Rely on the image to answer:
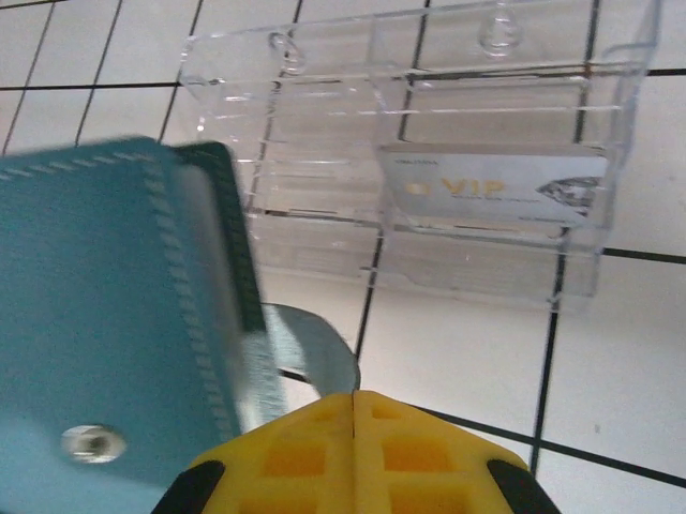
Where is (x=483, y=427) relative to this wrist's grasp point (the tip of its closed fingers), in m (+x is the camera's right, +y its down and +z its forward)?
(0.070, 0.051, 0.122)

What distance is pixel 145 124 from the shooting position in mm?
349

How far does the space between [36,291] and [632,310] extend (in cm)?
23.4

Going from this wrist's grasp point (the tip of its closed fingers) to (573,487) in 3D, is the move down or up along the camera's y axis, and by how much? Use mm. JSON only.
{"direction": "down", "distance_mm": 72}

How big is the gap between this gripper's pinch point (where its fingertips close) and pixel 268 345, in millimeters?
25

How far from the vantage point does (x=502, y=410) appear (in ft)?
0.70

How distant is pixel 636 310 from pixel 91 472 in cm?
22.7

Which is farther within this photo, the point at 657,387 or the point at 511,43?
the point at 511,43

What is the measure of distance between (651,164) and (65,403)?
0.26 m

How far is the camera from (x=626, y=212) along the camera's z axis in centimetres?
21.3

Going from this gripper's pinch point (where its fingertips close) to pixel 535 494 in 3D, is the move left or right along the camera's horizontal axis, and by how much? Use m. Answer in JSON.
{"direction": "right", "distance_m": 0.023}

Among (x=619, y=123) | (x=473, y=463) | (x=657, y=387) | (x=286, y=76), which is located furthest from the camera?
(x=286, y=76)

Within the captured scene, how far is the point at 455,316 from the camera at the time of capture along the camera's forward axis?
0.23 m

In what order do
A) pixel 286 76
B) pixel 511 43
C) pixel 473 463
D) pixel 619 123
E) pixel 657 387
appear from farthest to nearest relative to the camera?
pixel 286 76
pixel 511 43
pixel 619 123
pixel 657 387
pixel 473 463

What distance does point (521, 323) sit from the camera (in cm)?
21.9

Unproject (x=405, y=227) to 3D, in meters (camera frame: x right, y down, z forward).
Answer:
(0.037, -0.020, 0.252)

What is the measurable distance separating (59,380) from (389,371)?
0.19 meters

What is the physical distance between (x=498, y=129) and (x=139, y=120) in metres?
0.29

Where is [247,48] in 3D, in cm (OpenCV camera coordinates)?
(-7.4, -16.6, 32.7)

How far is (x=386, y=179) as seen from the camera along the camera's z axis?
20.1 centimetres

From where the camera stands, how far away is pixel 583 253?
0.22 meters

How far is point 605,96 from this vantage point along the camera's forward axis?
0.747 ft

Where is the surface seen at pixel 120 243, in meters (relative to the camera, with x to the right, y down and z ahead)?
(-0.035, -0.003, 0.067)

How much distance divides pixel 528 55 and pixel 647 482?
230 millimetres

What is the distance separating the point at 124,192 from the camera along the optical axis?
0.07m

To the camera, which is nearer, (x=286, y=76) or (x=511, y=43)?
(x=511, y=43)

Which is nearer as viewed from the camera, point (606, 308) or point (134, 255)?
point (134, 255)
